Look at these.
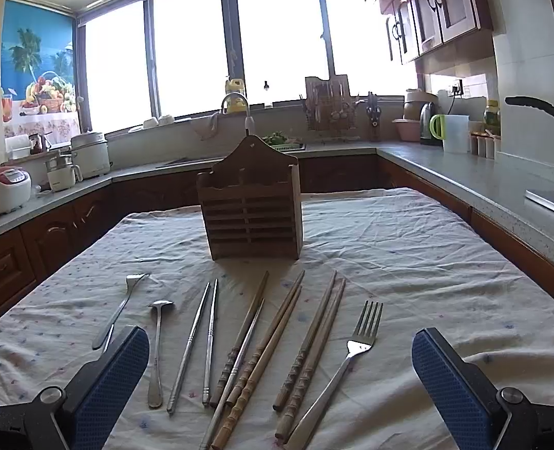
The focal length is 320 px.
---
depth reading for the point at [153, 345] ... 294 millimeters
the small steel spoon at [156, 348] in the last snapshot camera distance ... 287 millimeters
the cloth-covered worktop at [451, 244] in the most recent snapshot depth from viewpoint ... 438 millimeters
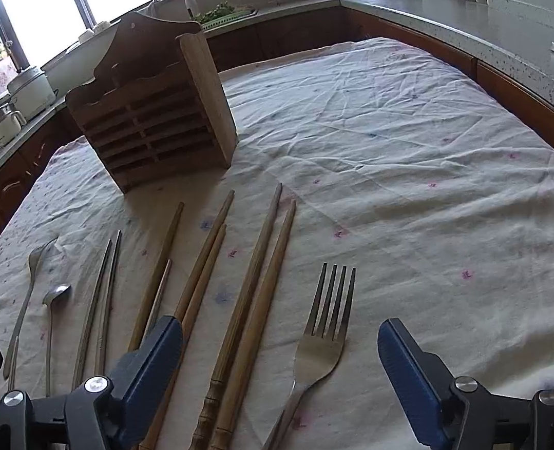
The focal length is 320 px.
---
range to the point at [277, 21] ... 1068 millimeters
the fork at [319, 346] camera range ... 152 millimeters
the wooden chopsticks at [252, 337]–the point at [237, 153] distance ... 211 millimeters
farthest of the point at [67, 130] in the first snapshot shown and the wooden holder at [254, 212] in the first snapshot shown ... the point at [67, 130] in the first snapshot shown
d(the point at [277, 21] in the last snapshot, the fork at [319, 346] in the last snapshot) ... 1262 millimeters
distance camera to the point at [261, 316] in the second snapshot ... 174 millimeters
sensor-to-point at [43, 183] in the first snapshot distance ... 1529 millimeters
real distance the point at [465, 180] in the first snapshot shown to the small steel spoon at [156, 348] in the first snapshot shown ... 688 millimeters
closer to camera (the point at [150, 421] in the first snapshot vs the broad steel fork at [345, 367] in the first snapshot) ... the point at [150, 421] in the first snapshot
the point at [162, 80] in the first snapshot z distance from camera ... 2119 millimeters
